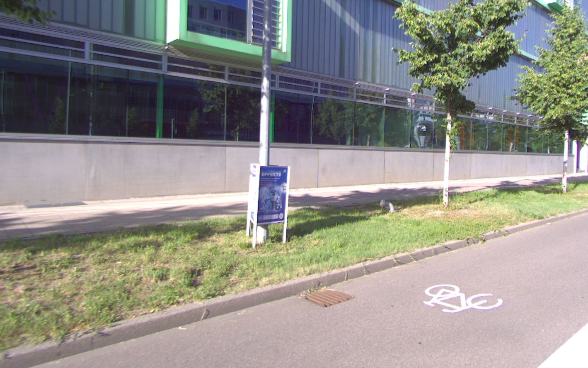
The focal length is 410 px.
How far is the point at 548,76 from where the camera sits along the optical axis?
17120mm

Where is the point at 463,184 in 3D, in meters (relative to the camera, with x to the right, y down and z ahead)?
(6.86, 0.01, 16.81)

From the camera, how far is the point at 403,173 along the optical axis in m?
17.6

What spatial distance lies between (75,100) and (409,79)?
13.2 m

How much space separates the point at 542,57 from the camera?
16.9 meters

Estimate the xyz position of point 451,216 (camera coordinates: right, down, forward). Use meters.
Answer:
(3.58, 0.70, 9.49)

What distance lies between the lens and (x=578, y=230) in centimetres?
857

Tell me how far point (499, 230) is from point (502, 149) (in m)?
17.5

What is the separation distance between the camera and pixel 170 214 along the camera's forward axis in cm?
807

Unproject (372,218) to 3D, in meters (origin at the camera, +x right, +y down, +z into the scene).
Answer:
(1.65, 0.68, 8.75)

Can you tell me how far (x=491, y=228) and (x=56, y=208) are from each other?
860 cm

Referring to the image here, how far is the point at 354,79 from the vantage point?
50.0 ft

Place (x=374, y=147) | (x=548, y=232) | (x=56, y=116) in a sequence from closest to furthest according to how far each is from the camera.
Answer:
(x=548, y=232)
(x=56, y=116)
(x=374, y=147)

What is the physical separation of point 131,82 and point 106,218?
13.0 ft

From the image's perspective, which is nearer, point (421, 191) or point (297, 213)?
point (297, 213)

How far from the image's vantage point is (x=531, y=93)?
53.7ft

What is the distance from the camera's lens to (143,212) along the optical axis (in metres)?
8.23

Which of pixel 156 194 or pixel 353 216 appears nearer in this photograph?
pixel 353 216

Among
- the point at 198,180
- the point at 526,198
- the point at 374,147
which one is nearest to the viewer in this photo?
the point at 198,180

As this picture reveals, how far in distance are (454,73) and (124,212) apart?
7.96 meters

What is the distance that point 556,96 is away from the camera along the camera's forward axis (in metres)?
16.0

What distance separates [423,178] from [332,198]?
8829 mm
